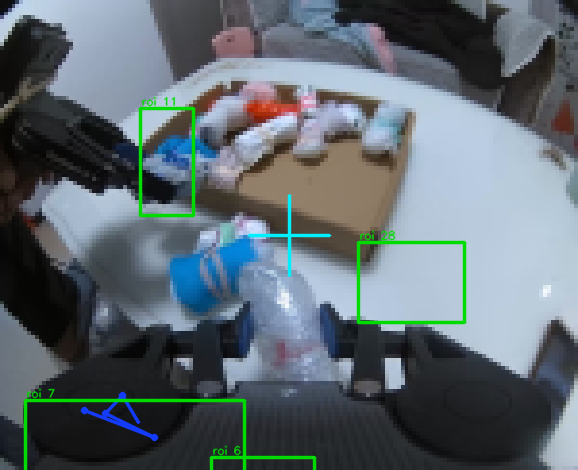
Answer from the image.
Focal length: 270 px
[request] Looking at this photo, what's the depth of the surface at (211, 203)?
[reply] 26.9 cm
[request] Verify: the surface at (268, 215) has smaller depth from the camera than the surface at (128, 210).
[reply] Yes
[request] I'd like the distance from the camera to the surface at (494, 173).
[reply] 27.1 cm
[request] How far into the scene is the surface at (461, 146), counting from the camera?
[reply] 29.9 cm
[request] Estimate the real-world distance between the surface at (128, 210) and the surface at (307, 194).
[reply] 23.2 cm
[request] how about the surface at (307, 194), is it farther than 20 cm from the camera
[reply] Yes
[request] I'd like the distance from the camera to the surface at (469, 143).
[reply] 30.0 cm
